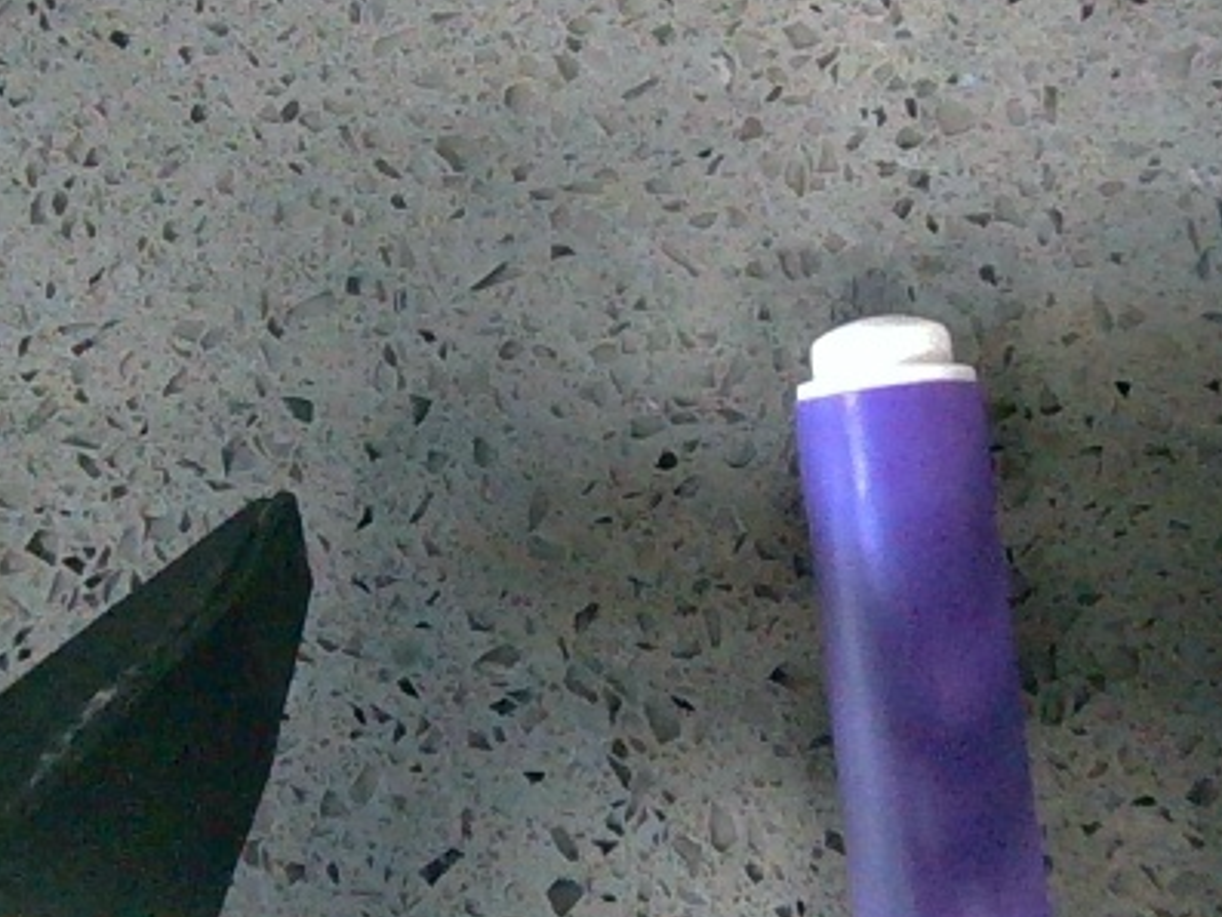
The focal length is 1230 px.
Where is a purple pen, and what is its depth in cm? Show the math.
Position in the image: (921, 706)
Opposite edges: (825, 682), (1017, 657)
Span in pixels = √((1017 − 825)² + (682 − 657)²) = 194 px
Actual span ≈ 1.5 cm
Depth = focal length × actual span ÷ span in pixels = 1230 × 1.5 ÷ 194 = 9.5 cm
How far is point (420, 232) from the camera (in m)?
0.115
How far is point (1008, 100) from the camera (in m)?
0.112
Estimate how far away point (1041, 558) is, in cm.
10.4
